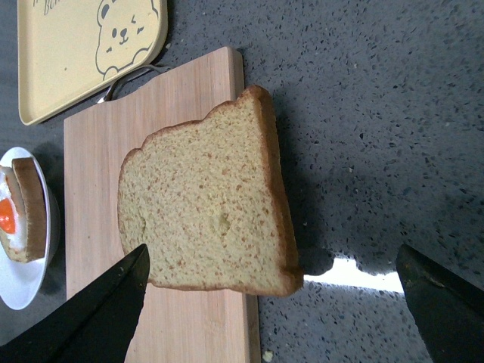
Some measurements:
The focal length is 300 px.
Left or right of the gripper: the plate at [20, 279]?
left

How far is the plate at [20, 279] beyond where the jaws currently end, along the gripper axis in centimeters? Just the number.
19.0

Compute the up-down displacement of the plate at [20, 279] from the gripper's pointing axis in the gripper frame. Measure in centimeters. Just the number. Positive means up.
-22.3

